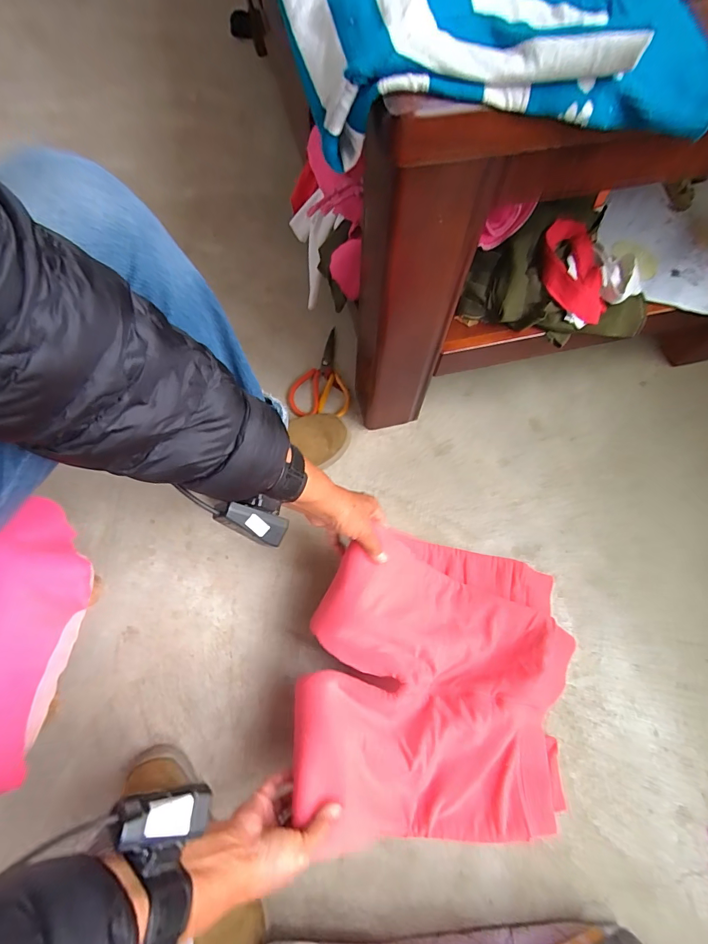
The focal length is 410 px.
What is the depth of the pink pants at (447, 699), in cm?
52.1
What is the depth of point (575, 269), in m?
0.546
